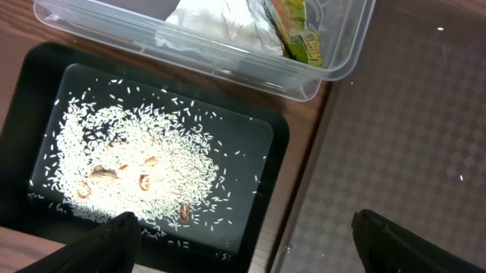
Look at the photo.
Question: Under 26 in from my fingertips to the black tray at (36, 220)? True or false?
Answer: True

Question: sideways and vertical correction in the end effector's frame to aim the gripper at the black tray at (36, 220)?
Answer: Left by 9.1 in, then down by 5.1 in

